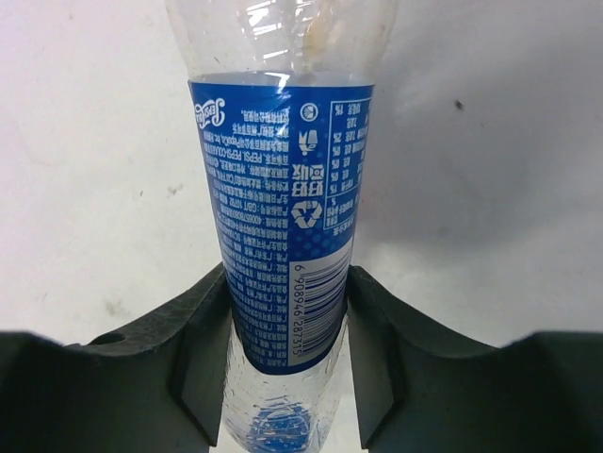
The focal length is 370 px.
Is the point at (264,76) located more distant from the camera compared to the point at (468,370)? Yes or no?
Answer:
Yes.
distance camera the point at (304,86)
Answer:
Approx. 7.8 cm.
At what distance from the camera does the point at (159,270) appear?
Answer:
Approx. 21.2 cm.
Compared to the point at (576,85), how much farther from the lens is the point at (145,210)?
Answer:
Approx. 7.5 cm.
